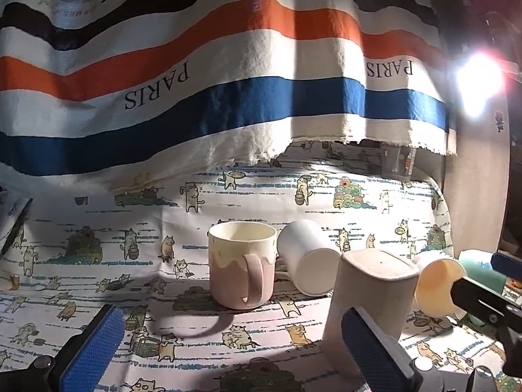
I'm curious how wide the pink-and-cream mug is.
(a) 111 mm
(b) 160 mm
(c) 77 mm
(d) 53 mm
c
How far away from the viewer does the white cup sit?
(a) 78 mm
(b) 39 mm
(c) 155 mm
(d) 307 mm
d
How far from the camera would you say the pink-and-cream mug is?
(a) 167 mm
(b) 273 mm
b
